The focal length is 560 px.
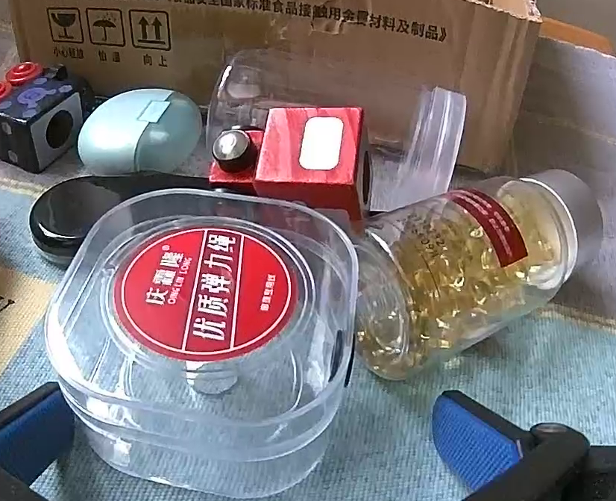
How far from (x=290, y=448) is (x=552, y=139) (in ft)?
0.772

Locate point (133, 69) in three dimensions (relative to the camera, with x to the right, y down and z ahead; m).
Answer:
(-0.081, -0.086, 0.244)

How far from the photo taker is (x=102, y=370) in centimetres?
11.4

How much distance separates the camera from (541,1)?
1.098m

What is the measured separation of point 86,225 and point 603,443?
0.187 meters

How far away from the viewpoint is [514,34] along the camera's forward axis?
0.189 meters

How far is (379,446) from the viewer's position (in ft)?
0.480

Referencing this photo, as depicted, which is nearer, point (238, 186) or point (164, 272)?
point (164, 272)

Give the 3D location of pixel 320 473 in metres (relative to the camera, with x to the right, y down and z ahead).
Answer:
(0.004, 0.059, 0.139)

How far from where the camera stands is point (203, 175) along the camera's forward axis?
225 millimetres

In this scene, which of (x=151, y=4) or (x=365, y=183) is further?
(x=151, y=4)

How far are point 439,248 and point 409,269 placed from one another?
0.010 metres

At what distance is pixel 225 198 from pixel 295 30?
9.7 cm

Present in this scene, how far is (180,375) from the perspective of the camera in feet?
0.373

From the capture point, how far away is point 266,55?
0.223 metres

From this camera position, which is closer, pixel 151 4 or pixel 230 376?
pixel 230 376

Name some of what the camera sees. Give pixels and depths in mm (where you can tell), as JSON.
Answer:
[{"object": "red label", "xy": [203, 334], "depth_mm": 120}, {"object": "mint oval case", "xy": [140, 133], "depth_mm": 209}, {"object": "capsule bottle", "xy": [468, 275], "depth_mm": 146}, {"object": "clear cup", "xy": [423, 133]}, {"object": "red block", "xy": [297, 163], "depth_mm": 151}]

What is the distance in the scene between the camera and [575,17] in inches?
43.18
